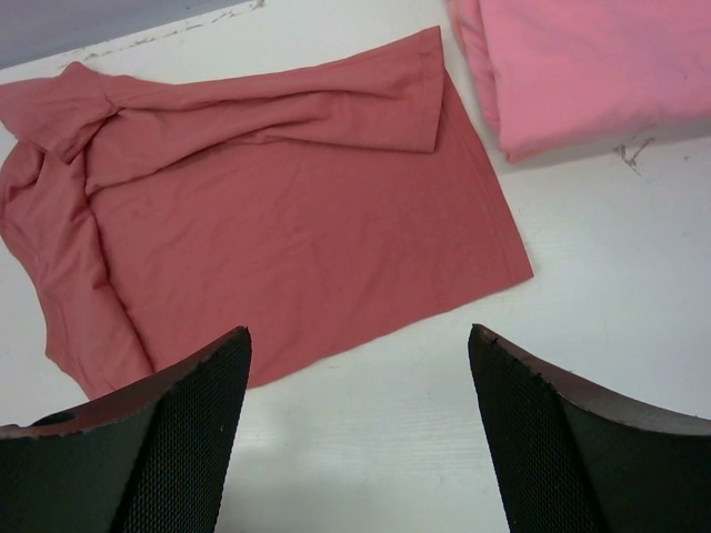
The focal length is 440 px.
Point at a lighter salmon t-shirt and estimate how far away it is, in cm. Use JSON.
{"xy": [319, 208], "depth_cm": 45.8}
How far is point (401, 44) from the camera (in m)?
0.450
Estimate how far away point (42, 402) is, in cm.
51.1
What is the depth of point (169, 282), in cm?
48.8
